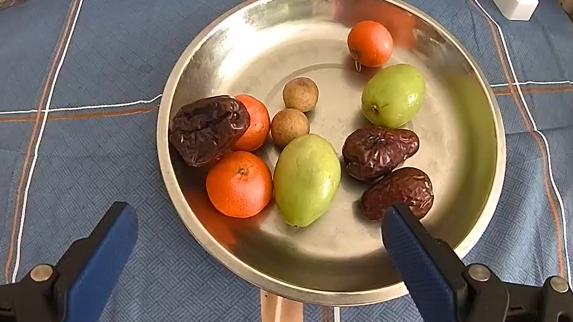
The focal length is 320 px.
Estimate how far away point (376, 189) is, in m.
0.18
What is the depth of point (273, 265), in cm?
16.2
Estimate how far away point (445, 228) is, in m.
0.17
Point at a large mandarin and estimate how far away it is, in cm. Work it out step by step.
Location: (239, 184)
Endpoints: (214, 207), (266, 164)
Size in pixels = √((266 − 214)² + (207 − 164)²) = 67 px
True size ≈ 3.9 cm
Depth = focal length × true size / size in pixels = 320 × 3.9 / 67 = 18.6 cm
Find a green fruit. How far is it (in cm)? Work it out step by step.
Location: (307, 179)
Endpoints: (284, 220), (325, 139)
Size in pixels = √((325 − 284)² + (220 − 139)²) = 91 px
True size ≈ 5.2 cm
Depth = focal length × true size / size in pixels = 320 × 5.2 / 91 = 18.3 cm
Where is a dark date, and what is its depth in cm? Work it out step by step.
Location: (209, 129)
Endpoints: (189, 103), (229, 152)
Size in pixels = √((229 − 189)² + (152 − 103)²) = 63 px
True size ≈ 3.5 cm
Depth = focal length × true size / size in pixels = 320 × 3.5 / 63 = 17.8 cm
